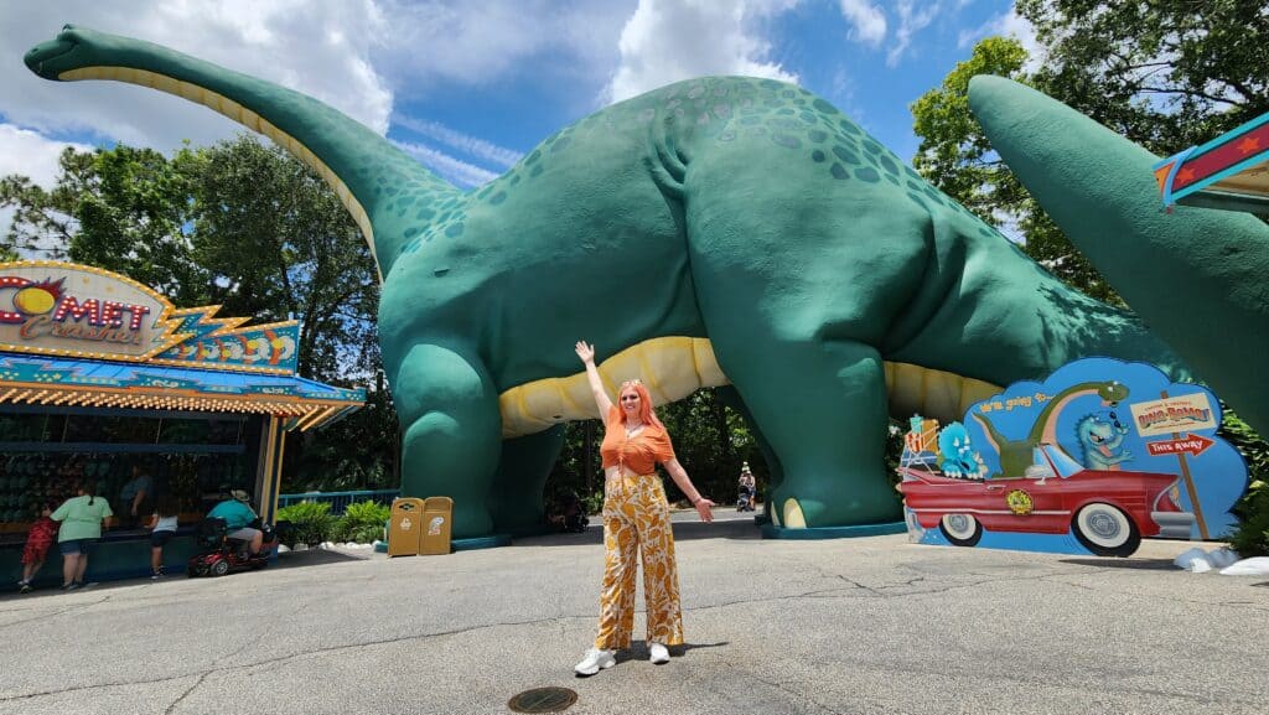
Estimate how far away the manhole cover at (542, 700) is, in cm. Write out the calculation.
Edge pixels: (507, 705), (577, 696)
Real size ≈ 23.1 cm
Size in the image = √((577 - 507)² + (705 - 696)²) = 71 px
Focal length ≈ 680 px
Depth = focal length · real size / size in the image = 680 · 23.1 / 71 = 221.2 cm
